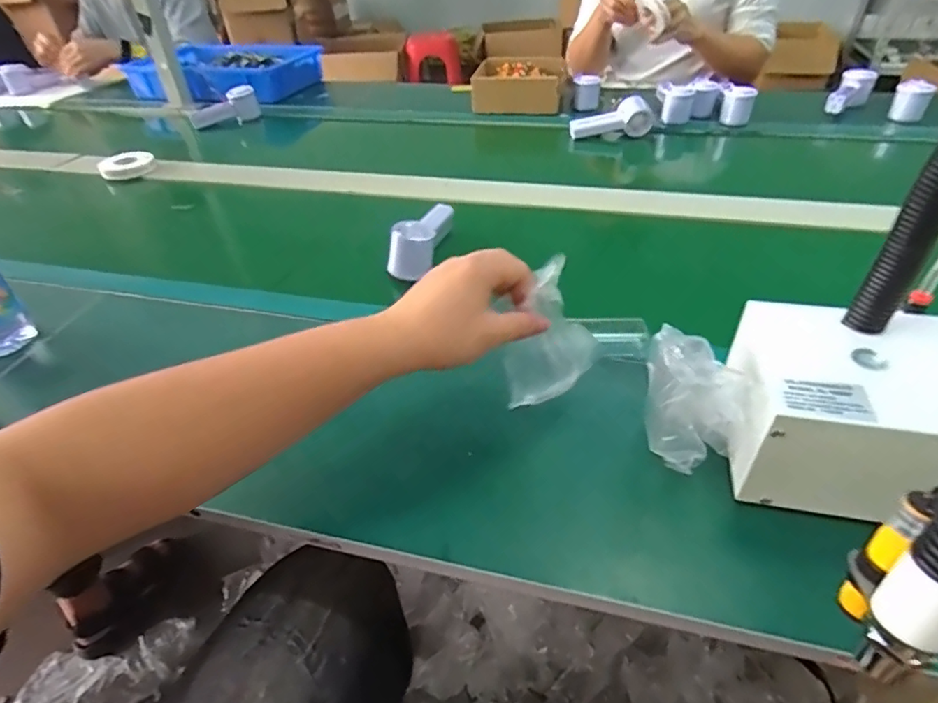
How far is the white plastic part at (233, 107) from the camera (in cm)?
120.1
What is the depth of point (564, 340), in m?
0.459
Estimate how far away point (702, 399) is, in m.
0.393
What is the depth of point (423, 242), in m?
0.697
